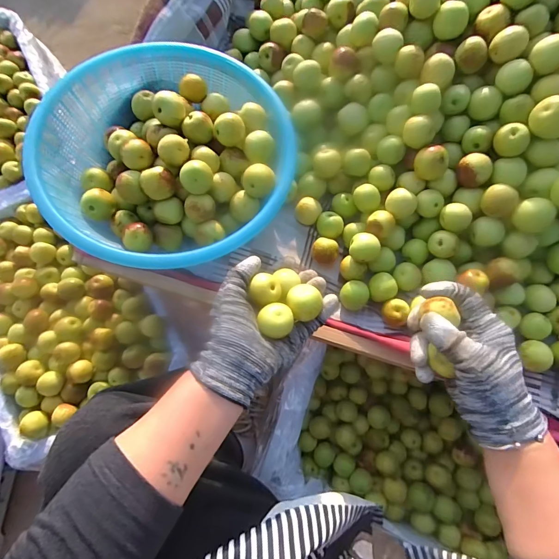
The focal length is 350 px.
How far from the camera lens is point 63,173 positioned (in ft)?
1.283

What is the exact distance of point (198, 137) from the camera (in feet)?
1.321

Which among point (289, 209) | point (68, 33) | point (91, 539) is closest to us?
point (91, 539)

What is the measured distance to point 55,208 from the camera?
34.8 cm

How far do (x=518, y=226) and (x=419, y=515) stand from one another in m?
0.429

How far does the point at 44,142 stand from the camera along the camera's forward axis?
36.7 centimetres

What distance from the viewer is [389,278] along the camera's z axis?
39.8 cm

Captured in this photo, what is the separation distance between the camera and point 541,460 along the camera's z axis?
0.255 metres

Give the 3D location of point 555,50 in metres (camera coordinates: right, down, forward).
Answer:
(0.268, -0.223, 0.339)

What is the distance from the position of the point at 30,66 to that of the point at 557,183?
854 mm

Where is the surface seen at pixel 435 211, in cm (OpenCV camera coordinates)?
(17.6, -7.7, 39.4)

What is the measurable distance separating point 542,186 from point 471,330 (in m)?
0.184

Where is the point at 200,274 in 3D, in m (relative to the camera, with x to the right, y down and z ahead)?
(-0.098, -0.006, 0.435)

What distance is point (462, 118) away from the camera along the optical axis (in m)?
0.392

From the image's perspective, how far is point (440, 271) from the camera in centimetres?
40.1

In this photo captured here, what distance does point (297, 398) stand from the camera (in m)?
0.497

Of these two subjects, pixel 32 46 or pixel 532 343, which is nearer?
pixel 532 343

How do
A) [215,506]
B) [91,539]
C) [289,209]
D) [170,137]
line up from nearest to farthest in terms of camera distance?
[91,539] → [215,506] → [170,137] → [289,209]

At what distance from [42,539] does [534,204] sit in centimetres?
49.5

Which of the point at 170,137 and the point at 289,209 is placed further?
the point at 289,209

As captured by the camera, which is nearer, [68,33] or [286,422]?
[286,422]

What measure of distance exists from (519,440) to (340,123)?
1.229ft

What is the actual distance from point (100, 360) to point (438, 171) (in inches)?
20.62
